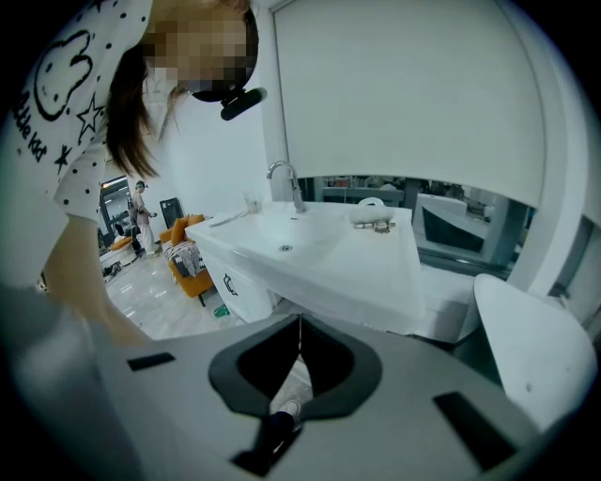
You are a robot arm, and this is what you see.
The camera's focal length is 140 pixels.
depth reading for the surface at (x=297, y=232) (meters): 0.583
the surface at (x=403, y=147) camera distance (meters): 0.509
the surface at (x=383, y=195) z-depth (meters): 1.119
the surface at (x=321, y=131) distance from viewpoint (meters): 0.692
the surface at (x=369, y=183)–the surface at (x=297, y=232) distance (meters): 1.048
